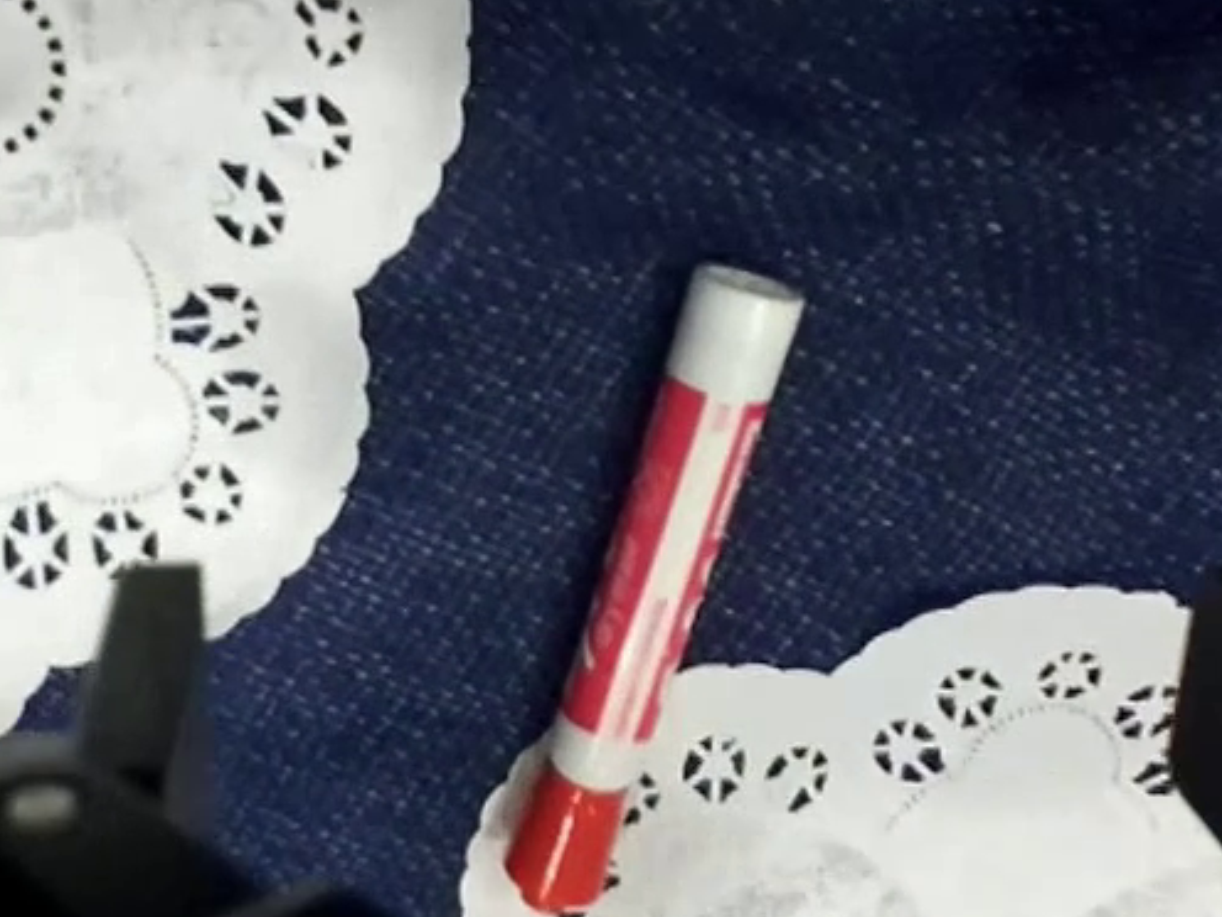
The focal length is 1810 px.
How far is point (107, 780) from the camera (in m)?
0.121
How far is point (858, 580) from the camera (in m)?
0.315
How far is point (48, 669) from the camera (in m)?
0.309
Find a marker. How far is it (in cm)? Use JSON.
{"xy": [742, 314], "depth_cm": 28.2}
